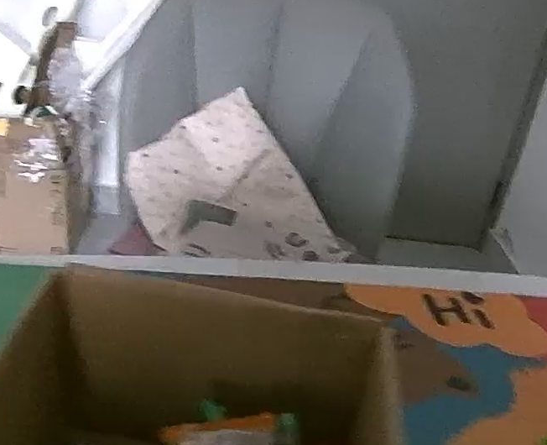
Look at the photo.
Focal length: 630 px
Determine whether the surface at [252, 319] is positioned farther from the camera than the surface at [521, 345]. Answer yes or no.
no
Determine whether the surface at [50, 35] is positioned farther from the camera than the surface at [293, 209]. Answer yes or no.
yes
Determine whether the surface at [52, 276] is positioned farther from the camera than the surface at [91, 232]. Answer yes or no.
no
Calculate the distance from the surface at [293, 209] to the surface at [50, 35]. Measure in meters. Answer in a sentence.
Measured point to point, the surface at [293, 209] and the surface at [50, 35] are 0.978 metres apart.
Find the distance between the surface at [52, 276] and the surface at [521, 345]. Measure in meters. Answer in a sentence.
As the crow flies, the surface at [52, 276] to the surface at [521, 345] is 0.345 metres.
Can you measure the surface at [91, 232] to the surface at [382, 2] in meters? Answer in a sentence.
The segment joining the surface at [91, 232] and the surface at [382, 2] has a length of 1.110 metres.
